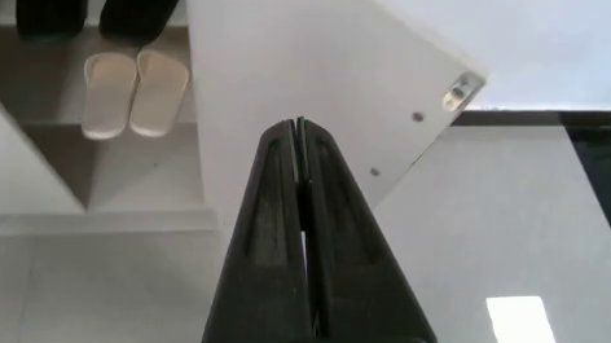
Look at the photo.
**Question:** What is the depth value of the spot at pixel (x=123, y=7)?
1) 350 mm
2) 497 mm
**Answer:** 2

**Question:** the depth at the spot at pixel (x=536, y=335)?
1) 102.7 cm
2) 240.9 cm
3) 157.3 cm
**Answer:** 1

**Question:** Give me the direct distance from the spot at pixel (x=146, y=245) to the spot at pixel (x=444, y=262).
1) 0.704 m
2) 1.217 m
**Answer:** 1

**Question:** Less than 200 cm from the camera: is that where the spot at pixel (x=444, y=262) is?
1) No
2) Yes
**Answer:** 2

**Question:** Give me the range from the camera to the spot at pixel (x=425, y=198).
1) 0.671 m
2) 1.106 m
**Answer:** 2

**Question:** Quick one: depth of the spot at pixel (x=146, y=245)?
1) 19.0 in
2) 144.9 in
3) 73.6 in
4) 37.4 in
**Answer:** 4

